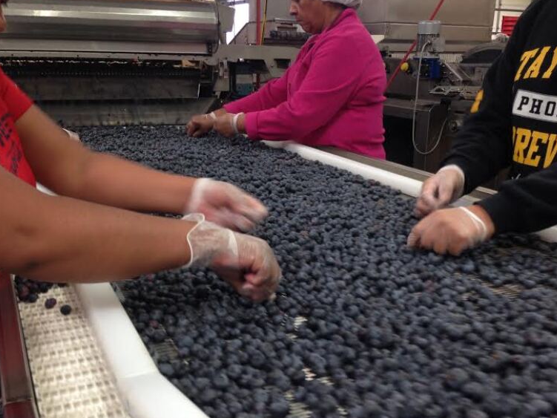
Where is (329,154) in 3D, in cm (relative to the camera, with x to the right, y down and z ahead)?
(22, -23, 218)

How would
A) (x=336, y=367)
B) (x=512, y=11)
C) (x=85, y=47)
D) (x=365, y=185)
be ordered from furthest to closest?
(x=512, y=11) → (x=85, y=47) → (x=365, y=185) → (x=336, y=367)

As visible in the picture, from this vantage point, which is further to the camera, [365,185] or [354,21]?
[354,21]

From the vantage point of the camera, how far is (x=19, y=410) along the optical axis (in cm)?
64

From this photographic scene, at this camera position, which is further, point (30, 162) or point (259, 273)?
point (30, 162)

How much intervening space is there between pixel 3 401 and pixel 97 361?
142mm

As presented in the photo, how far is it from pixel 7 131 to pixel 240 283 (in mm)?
666

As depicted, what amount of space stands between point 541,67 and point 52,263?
1350 millimetres

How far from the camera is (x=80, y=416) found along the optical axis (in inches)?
26.1

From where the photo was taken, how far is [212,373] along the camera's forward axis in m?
0.75

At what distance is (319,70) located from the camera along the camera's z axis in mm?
2186

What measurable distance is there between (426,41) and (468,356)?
116 inches

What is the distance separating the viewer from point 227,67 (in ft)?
10.1

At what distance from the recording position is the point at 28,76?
2.89 m

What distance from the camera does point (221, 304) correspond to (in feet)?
3.14

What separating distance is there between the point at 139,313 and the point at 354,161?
1303 mm

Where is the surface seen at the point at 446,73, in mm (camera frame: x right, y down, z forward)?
(1090, -882, 3359)

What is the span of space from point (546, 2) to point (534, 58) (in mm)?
185

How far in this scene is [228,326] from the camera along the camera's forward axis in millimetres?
883

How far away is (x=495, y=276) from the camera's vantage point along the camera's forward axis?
41.4 inches

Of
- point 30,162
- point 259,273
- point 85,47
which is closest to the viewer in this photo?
point 259,273

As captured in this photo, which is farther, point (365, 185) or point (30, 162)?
point (365, 185)

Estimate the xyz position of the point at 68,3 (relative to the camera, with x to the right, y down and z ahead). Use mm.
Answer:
(-1092, -1068, 2720)
